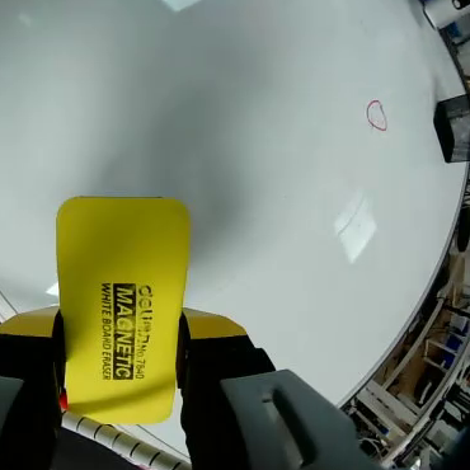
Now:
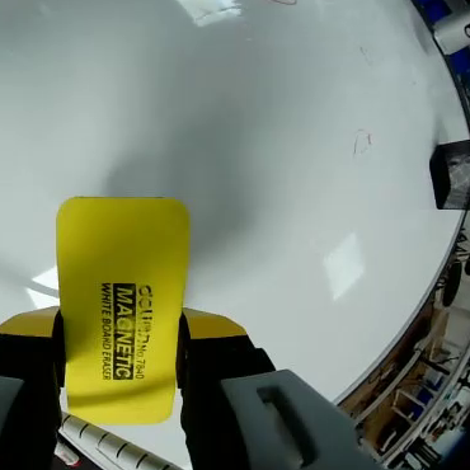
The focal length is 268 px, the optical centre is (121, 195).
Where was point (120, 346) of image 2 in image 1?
moved
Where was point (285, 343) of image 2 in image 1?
[310, 308]
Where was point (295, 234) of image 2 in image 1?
[307, 205]
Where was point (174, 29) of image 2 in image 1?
[171, 25]
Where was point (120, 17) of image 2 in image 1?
[116, 18]
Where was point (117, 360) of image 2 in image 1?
moved
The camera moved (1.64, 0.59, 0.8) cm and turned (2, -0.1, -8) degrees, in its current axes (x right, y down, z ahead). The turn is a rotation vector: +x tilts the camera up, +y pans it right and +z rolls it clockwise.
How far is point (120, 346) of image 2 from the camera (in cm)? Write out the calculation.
In image 1: it moved, so can't triangulate
Depth by eye ≈ 8.6 cm
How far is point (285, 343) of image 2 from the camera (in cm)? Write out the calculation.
In image 1: (310, 308)
Lens distortion: too large to triangulate
Depth by eye ≈ 16.4 cm
